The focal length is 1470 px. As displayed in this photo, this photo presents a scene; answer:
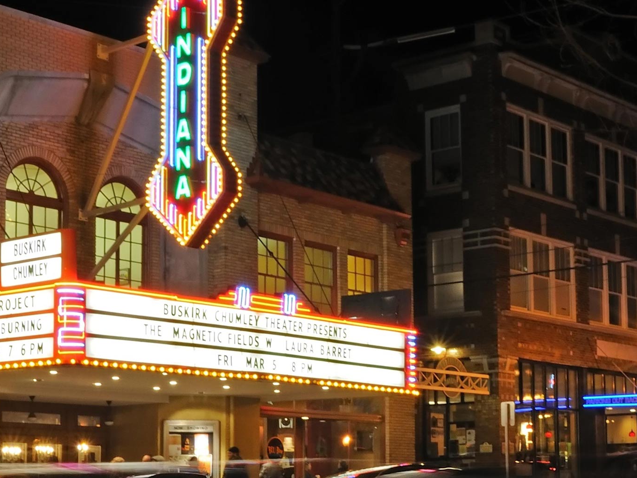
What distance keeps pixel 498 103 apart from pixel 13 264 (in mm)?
16899

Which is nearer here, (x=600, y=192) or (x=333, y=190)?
(x=333, y=190)

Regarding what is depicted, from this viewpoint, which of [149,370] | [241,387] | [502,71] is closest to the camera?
[149,370]

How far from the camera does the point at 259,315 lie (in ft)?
82.5

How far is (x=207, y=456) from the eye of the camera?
93.6 ft

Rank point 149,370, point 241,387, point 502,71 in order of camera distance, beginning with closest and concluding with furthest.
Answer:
point 149,370
point 241,387
point 502,71

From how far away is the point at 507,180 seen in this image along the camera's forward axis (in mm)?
36202

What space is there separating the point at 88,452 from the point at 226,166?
816 cm

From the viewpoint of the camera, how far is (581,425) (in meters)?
38.2

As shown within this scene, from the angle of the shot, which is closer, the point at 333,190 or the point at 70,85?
the point at 70,85

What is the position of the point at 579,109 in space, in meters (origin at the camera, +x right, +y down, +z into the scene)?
(6.91, -3.41, 39.05)

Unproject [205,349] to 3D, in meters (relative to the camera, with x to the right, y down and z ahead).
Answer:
(-1.86, 1.82, 24.08)

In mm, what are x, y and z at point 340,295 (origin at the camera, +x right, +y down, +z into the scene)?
(470, 1209, 31618)

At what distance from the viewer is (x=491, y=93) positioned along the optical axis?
118 ft

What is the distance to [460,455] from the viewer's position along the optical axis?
3467cm

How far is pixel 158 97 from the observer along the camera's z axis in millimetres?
27896

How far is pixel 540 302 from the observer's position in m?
36.9

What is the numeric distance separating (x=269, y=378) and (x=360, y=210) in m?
7.83

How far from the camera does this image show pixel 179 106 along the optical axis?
23994mm

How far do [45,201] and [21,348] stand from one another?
179 inches

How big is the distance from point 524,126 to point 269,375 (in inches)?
566

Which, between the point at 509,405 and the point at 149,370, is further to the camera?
the point at 509,405

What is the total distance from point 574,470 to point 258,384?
5.81m
